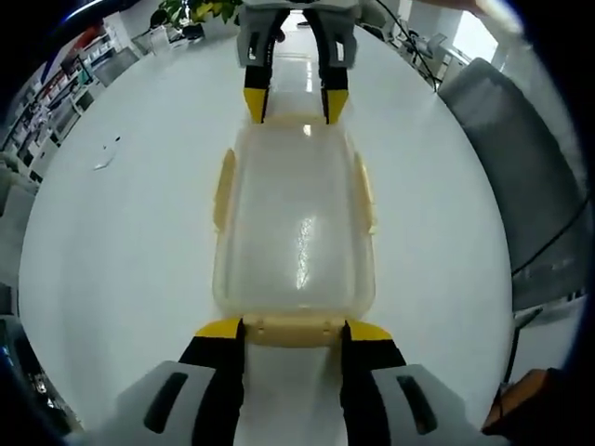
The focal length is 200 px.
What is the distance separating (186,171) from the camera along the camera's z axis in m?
0.17

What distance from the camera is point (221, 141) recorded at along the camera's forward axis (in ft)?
0.60

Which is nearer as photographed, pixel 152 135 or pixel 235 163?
pixel 235 163

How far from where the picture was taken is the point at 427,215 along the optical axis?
157mm

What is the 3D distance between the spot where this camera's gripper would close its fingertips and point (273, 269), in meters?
0.03

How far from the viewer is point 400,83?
0.26m

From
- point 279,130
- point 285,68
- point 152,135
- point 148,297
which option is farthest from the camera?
point 285,68

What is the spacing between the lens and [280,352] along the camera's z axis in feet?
0.38

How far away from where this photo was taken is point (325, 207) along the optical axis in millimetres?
145

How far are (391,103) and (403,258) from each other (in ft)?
0.77

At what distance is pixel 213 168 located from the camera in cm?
17.1

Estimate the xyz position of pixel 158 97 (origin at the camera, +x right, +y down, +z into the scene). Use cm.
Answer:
(-25.9, -25.2, 23.9)

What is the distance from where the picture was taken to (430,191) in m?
0.17

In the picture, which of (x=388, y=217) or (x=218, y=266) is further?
(x=388, y=217)

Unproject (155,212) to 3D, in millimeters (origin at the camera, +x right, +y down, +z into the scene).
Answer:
(-134, -17, 154)

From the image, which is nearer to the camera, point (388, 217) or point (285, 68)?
point (388, 217)

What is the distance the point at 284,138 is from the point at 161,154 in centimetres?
14.9

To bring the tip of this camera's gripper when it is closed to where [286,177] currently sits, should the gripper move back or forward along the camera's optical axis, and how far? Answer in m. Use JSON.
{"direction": "forward", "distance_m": 0.028}

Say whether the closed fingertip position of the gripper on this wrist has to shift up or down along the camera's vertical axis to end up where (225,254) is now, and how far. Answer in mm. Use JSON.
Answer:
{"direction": "up", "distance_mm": 33}

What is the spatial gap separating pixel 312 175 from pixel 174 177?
0.14 m

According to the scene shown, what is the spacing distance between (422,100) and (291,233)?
0.34 metres

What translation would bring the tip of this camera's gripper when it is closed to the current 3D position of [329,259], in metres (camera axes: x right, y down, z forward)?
(0.026, -0.030, 0.008)

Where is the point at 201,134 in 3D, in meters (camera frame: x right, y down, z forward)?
(-0.108, -0.110, 0.189)

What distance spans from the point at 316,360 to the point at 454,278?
0.471 feet

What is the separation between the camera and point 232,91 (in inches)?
8.79

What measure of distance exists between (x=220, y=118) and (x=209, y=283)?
0.19 meters

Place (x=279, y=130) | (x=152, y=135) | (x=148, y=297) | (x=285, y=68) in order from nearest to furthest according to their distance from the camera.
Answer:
1. (x=148, y=297)
2. (x=279, y=130)
3. (x=152, y=135)
4. (x=285, y=68)
